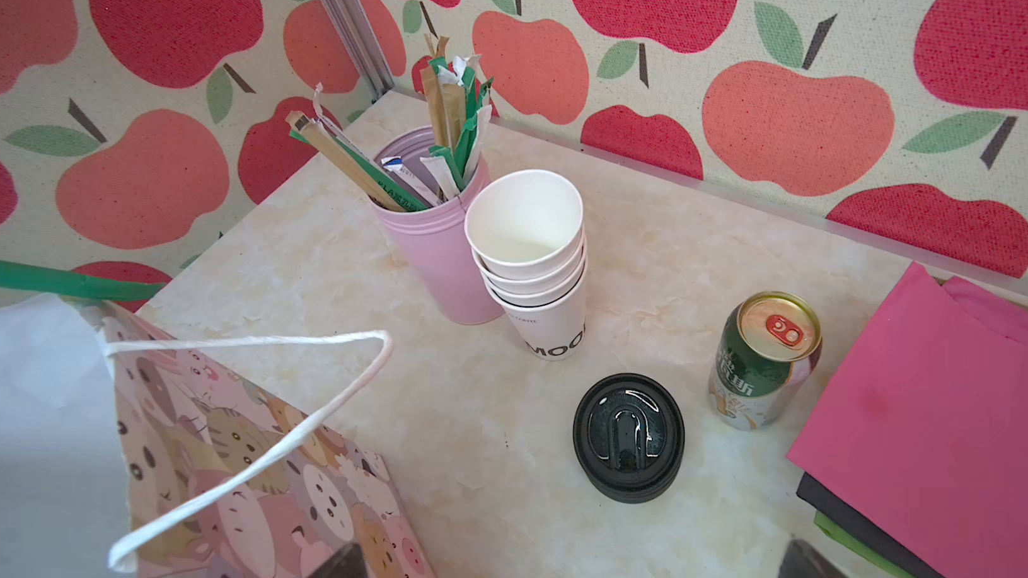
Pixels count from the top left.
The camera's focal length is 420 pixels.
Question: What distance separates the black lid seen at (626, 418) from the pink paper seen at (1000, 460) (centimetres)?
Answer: 25.5

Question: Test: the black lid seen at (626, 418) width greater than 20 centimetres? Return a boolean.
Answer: false

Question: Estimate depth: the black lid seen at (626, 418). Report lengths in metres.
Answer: 0.329

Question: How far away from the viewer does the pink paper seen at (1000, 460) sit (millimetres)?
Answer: 290

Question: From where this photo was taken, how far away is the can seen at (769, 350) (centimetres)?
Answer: 28.4

